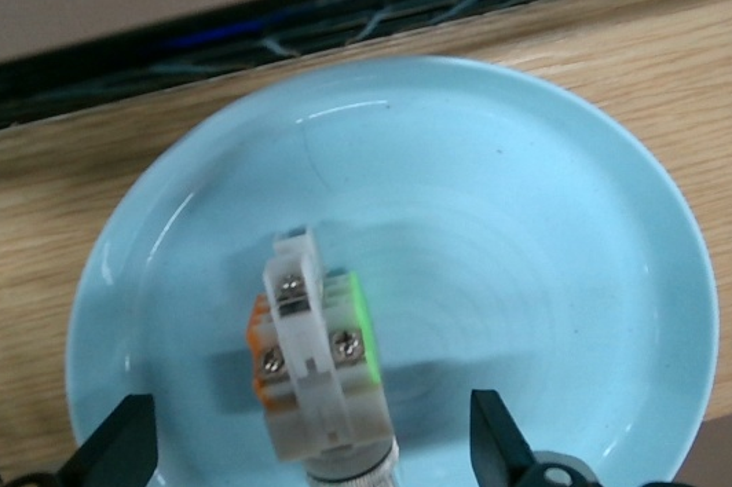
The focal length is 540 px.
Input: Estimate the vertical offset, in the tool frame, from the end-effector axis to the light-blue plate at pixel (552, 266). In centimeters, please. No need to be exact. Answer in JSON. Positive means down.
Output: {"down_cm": -4}
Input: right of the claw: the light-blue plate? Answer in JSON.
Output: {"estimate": true}
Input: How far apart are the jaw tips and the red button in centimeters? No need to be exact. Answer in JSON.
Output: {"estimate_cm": 4}
